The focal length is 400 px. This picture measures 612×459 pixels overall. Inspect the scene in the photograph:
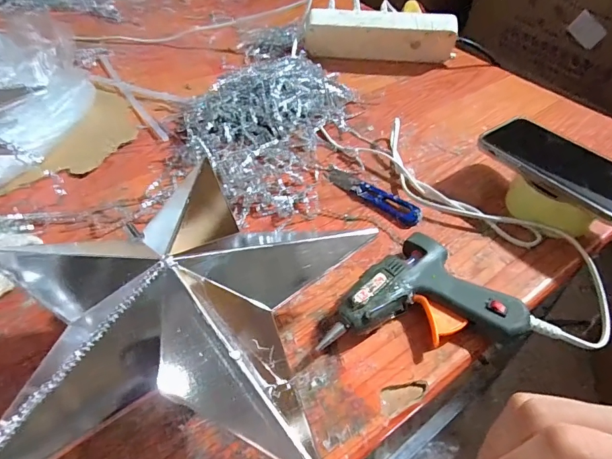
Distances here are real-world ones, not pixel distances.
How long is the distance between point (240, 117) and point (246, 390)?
35.5cm

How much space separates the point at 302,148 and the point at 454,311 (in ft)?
0.857

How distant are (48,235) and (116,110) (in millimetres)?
230

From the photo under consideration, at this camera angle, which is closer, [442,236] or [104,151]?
[442,236]

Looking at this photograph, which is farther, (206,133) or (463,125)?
(463,125)

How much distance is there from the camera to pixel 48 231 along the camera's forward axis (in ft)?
1.277

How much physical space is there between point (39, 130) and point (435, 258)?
1.423ft

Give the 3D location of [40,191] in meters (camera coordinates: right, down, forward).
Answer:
(-0.264, -0.038, 0.430)

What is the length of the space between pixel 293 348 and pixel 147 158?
295 millimetres

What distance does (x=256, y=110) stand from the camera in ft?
1.602

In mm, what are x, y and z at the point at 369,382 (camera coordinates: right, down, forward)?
(45, 107, 279)

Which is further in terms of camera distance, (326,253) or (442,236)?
(442,236)

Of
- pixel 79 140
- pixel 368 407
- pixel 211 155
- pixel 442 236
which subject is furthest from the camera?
pixel 79 140

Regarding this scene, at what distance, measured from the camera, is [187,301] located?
22.4cm

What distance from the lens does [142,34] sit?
0.719 meters

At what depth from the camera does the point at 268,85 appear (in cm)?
49.6

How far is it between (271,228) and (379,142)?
7.31 inches

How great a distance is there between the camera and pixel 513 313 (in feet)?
0.940

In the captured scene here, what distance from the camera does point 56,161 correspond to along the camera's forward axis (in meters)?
0.465

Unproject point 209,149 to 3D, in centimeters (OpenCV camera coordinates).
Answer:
(-10.3, -8.8, 45.1)

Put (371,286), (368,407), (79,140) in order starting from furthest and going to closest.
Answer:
1. (79,140)
2. (371,286)
3. (368,407)

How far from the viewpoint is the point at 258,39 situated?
684mm

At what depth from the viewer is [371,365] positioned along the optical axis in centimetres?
28.9
